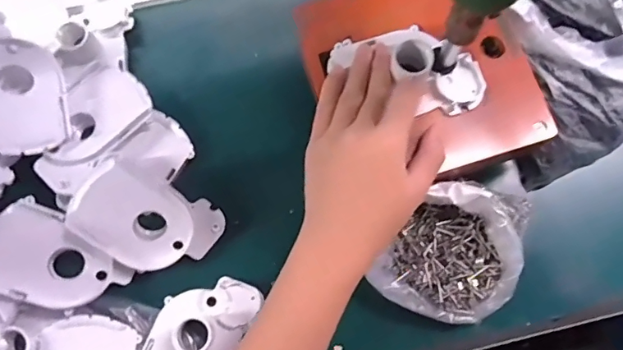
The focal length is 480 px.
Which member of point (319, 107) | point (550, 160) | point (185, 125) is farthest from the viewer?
point (185, 125)

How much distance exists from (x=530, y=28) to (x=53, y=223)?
389 millimetres

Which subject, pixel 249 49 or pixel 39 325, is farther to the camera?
pixel 249 49

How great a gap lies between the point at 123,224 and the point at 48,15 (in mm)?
199

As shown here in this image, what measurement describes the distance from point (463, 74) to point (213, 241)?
225 mm

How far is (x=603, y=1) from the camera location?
0.39 metres

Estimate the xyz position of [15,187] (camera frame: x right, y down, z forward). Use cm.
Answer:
(-22.4, 1.0, 38.3)

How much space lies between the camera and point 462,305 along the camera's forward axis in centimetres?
34.9

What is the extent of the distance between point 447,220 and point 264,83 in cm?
19.8

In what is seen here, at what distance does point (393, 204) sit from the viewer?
30.5 centimetres

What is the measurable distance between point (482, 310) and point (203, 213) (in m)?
0.22

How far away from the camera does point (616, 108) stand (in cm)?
36.5

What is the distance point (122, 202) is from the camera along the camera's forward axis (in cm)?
36.6

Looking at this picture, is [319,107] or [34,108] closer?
[319,107]

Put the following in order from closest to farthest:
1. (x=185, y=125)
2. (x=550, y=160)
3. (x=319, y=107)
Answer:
1. (x=319, y=107)
2. (x=550, y=160)
3. (x=185, y=125)

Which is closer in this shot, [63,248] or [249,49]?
[63,248]

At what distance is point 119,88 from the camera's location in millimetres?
404

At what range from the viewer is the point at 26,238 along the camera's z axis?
1.196ft

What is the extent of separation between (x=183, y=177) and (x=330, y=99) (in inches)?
5.71

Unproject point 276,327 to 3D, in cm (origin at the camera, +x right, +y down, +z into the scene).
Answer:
(-2.2, 9.7, 31.0)

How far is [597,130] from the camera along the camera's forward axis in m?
0.37

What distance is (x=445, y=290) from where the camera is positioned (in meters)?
0.35

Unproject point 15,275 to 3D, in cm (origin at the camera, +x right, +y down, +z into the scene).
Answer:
(-20.9, 7.1, 35.7)
